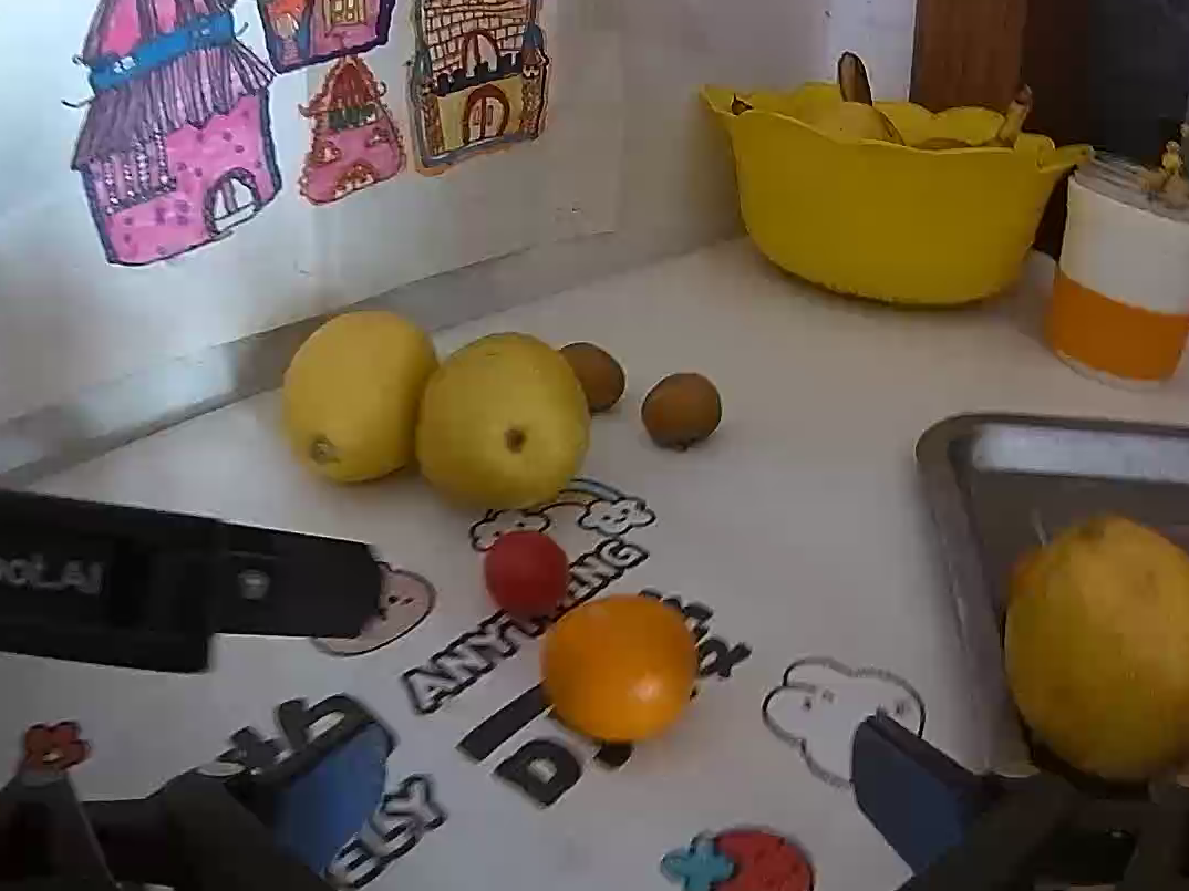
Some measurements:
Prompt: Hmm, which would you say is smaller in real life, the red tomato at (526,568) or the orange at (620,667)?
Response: The red tomato

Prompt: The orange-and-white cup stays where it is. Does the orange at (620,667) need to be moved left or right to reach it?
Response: Right

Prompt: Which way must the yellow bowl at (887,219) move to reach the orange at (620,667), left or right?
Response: Left

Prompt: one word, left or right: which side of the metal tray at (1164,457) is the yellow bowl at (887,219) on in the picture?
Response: Left

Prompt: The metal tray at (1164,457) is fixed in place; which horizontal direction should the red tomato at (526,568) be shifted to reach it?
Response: Right

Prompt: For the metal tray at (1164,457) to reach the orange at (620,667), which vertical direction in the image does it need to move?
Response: Down

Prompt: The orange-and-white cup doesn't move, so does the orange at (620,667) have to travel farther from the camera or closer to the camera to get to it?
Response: Farther

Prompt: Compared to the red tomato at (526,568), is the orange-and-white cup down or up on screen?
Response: Up

